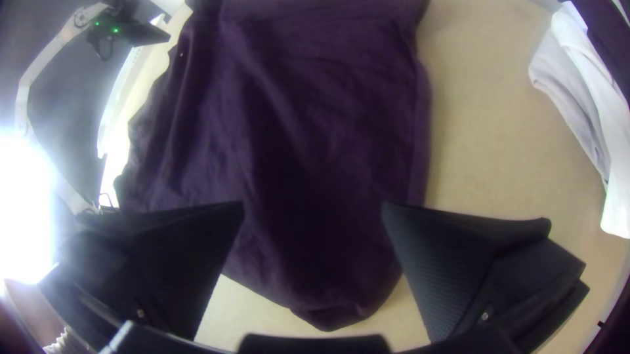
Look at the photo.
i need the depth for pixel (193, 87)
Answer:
313mm.
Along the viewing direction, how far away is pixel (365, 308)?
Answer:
160mm.
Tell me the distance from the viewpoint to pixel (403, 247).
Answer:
85mm.
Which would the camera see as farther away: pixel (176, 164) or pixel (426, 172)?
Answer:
Pixel (176, 164).
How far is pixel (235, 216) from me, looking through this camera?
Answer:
95mm.
